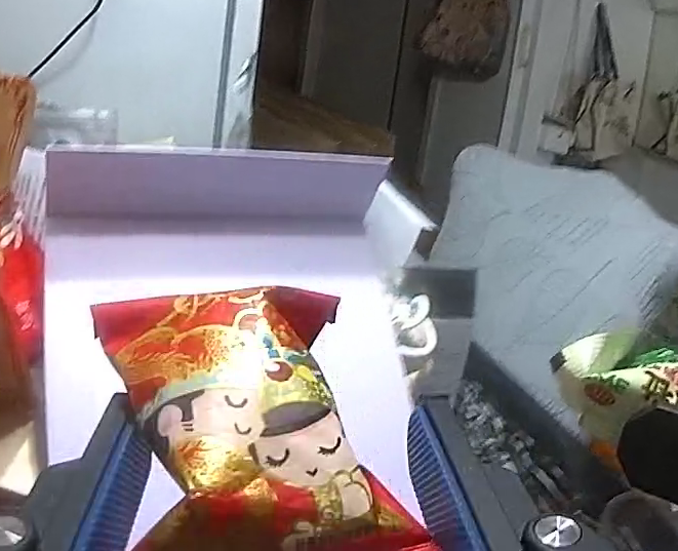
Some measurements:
the surface at x=345, y=246–the surface at x=636, y=105 distance:
212.1 centimetres
farther from viewpoint the surface at x=562, y=382 vs the surface at x=297, y=215:
The surface at x=297, y=215
which farther the surface at x=636, y=105 vs the surface at x=215, y=345:
The surface at x=636, y=105
